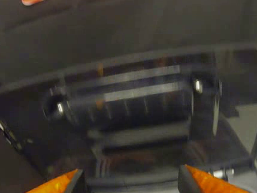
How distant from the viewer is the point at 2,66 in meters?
0.804

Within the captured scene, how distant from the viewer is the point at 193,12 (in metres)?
0.594

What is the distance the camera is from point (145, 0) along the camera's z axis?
584 millimetres

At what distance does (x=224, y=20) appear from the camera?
1.966 feet

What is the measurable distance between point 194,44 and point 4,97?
0.635m

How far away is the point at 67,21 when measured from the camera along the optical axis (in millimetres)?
649

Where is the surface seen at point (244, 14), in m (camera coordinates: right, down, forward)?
(0.430, -0.346, 0.576)

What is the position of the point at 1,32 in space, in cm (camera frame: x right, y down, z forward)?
(-56.2, -32.0, 69.0)

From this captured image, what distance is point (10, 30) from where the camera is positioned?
681 millimetres

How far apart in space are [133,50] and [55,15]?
33.1 cm

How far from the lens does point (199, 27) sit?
626mm

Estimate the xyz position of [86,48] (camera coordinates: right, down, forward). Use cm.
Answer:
(-15.9, -20.6, 71.1)

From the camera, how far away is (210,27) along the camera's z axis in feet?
2.034

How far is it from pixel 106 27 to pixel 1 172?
0.596 metres

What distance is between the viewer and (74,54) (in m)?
0.728

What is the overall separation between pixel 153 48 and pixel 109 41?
0.164 meters

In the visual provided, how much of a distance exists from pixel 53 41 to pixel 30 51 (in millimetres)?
130

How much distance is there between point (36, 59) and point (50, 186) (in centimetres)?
76.9
